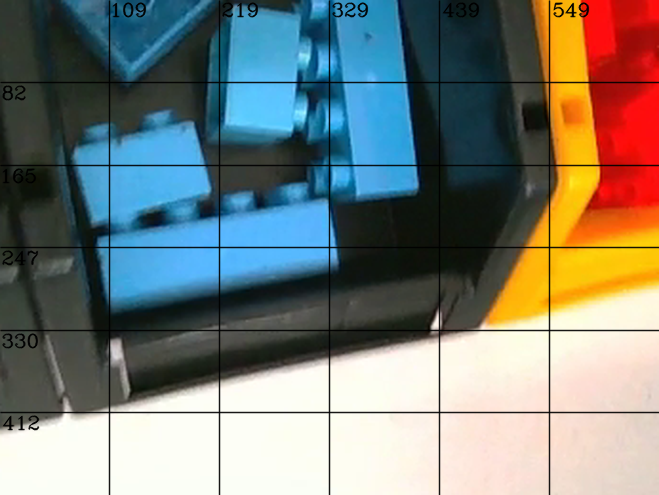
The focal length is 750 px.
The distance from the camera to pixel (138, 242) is 191 millimetres.
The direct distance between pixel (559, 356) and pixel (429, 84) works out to 118 millimetres.
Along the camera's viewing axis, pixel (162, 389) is 195 millimetres out.
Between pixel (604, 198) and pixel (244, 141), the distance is 112 millimetres.
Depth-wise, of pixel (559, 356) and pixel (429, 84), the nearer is pixel (429, 84).
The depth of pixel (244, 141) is 221 millimetres.
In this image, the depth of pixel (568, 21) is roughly 178 millimetres.
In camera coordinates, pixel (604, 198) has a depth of 236 millimetres.
